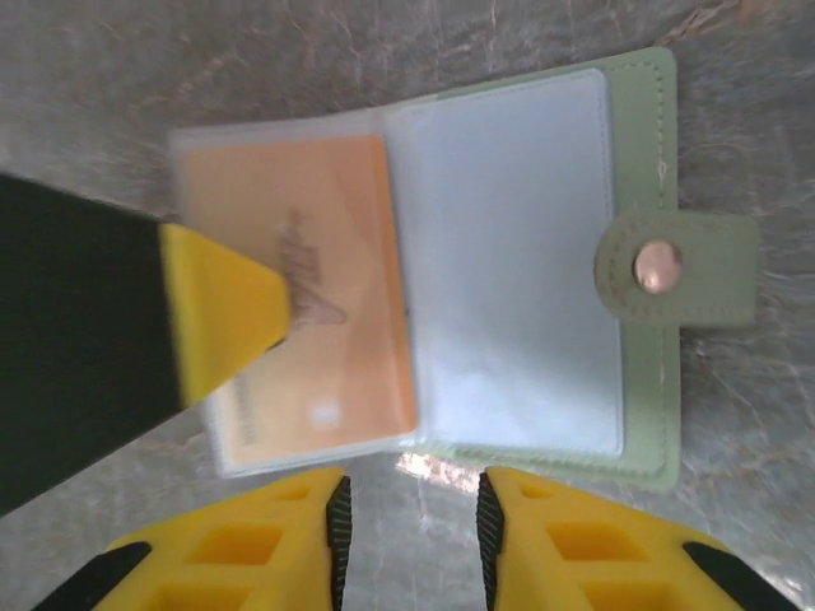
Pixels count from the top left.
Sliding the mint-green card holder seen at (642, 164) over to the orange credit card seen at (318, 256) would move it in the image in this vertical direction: down.
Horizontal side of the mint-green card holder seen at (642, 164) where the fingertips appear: left
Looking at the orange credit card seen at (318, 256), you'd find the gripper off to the right in this shot.
